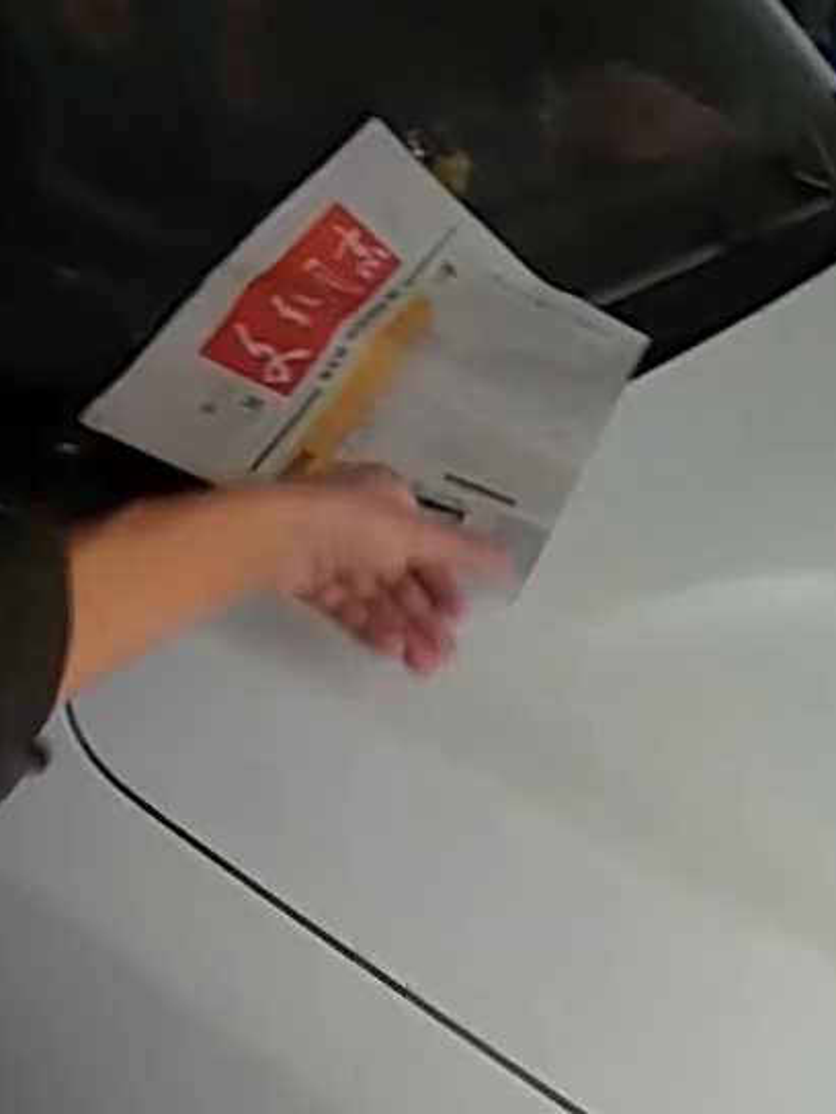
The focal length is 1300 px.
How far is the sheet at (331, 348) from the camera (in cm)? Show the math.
Edges: (208, 272), (545, 547)
True size ≈ 28.3 cm
Size in pixels = √((545 - 208)² + (547 - 272)²) = 435 px
Depth = focal length × true size / size in pixels = 1300 × 28.3 / 435 = 84.6 cm
